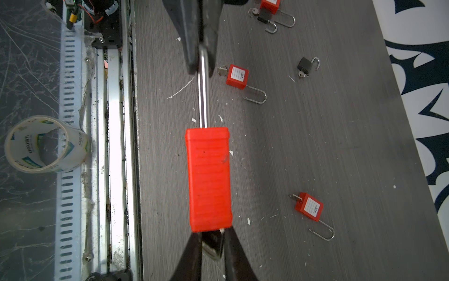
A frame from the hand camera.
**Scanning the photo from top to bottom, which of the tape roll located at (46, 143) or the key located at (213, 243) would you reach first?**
the tape roll

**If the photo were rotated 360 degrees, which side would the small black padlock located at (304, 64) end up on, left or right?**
right

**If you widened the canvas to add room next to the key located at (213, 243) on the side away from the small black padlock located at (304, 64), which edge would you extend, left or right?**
left

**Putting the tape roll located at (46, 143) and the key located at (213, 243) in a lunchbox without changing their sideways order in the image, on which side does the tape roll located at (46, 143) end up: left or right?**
left

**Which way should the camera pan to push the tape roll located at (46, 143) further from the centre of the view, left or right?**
right

